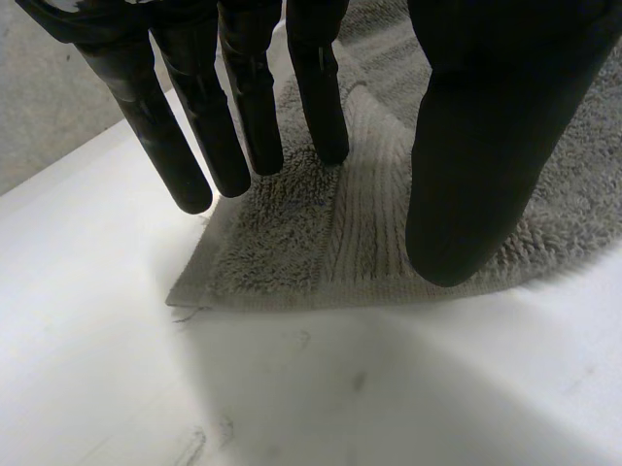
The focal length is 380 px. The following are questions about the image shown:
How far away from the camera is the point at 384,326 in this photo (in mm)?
116

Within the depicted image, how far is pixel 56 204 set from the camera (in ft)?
1.241

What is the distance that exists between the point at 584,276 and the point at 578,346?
2.3 centimetres

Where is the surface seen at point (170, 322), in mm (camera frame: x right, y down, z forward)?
(-59, 36, 160)

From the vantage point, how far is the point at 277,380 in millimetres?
117

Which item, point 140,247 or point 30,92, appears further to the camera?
point 30,92

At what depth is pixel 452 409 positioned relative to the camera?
0.091m

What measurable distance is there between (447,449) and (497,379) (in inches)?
0.82

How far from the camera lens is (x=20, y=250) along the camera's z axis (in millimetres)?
318

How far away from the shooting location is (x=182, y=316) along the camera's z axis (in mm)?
159

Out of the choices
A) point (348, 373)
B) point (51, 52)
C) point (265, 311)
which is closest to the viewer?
point (348, 373)

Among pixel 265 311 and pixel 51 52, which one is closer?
pixel 265 311

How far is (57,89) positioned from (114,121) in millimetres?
78

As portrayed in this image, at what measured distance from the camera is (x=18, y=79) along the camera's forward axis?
1.628 feet

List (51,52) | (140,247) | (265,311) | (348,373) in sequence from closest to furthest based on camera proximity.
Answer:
(348,373), (265,311), (140,247), (51,52)

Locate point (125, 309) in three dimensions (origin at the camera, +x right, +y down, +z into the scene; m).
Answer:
(-0.089, 0.035, 0.183)

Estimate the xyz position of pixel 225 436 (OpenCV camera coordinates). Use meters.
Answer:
(-0.025, 0.058, 0.110)

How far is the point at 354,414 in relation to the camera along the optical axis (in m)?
0.099

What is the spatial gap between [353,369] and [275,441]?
0.028 m

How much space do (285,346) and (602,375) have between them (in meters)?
0.084

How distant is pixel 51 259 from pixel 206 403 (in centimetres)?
22.1

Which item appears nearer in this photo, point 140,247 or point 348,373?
point 348,373

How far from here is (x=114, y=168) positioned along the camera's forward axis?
0.388m
